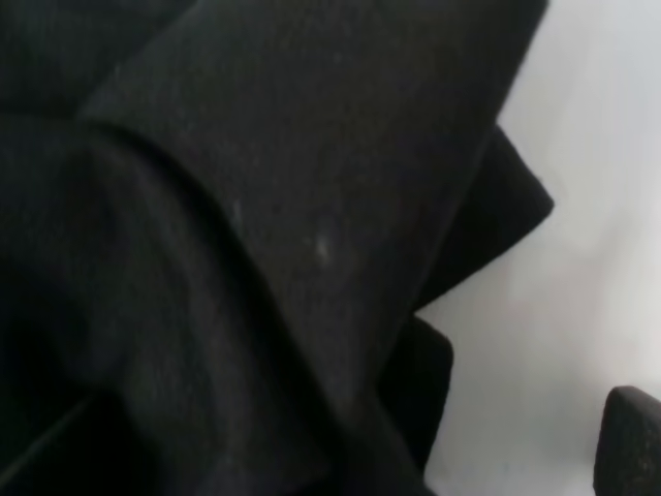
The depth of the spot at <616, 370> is 12.6cm.
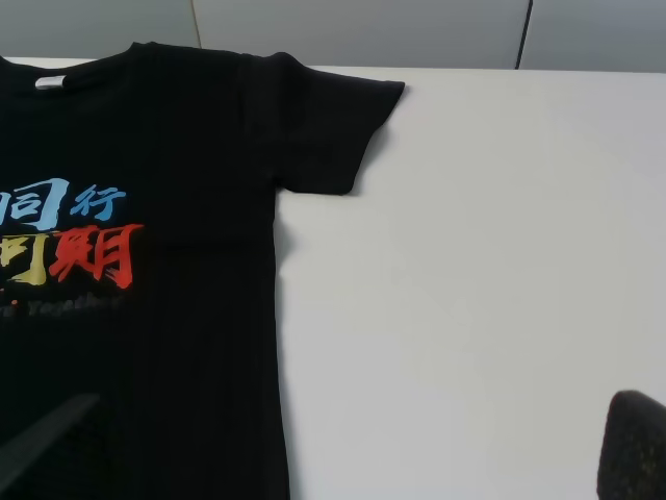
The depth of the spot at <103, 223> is 51.6cm.
